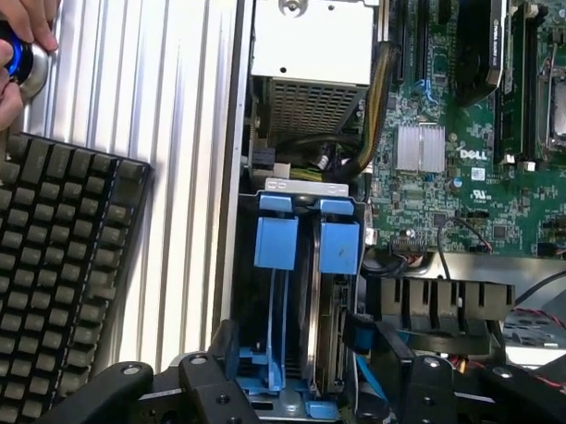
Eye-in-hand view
What's the depth to the keyboard near 52,270? -> 31 cm
What's the depth to the disk near 334,315? -> 20 cm
What's the depth to pixel 281,135? -> 28 cm
What's the depth to pixel 470,324? -> 26 cm
What's the depth to pixel 97,106? -> 35 cm
What's the depth to pixel 323,411? -> 18 cm
